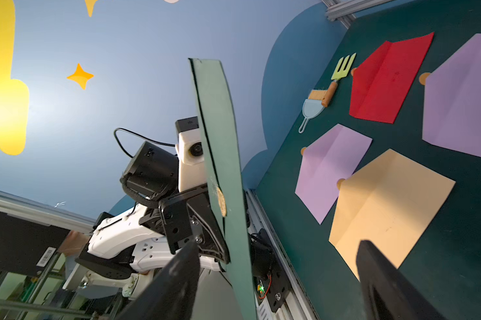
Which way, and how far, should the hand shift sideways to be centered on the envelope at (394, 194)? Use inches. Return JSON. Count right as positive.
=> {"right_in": 8.7}
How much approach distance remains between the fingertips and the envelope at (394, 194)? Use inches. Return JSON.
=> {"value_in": 9.9}
